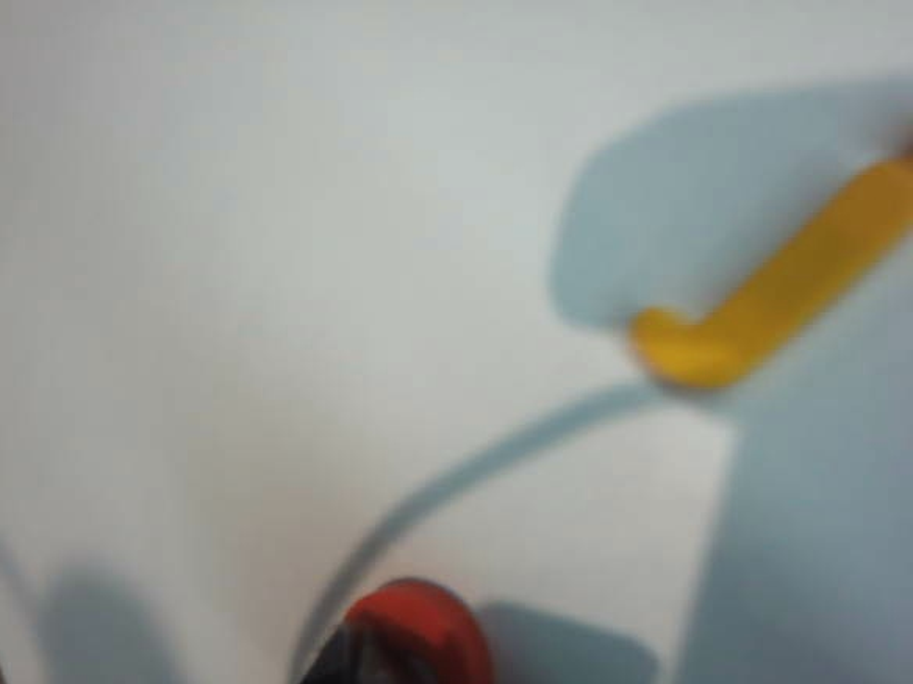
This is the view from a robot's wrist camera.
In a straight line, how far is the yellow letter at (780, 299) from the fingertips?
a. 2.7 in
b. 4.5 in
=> a.
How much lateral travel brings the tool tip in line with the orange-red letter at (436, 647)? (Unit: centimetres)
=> right: 1.1 cm
